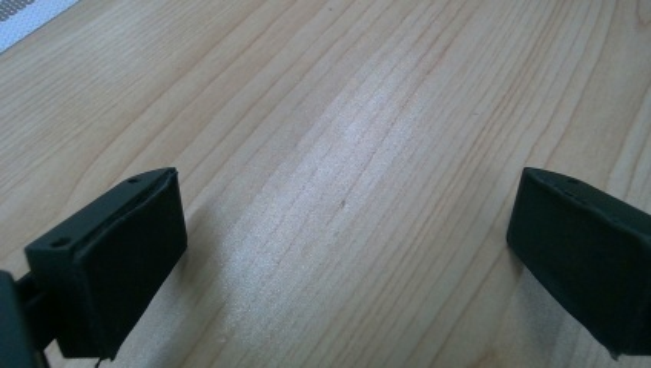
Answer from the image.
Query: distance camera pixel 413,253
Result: 0.100m.
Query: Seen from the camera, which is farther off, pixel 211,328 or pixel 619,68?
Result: Pixel 619,68 is further.
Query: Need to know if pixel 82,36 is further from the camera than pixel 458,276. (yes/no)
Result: Yes.
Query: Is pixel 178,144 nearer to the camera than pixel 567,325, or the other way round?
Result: Pixel 567,325 is in front.
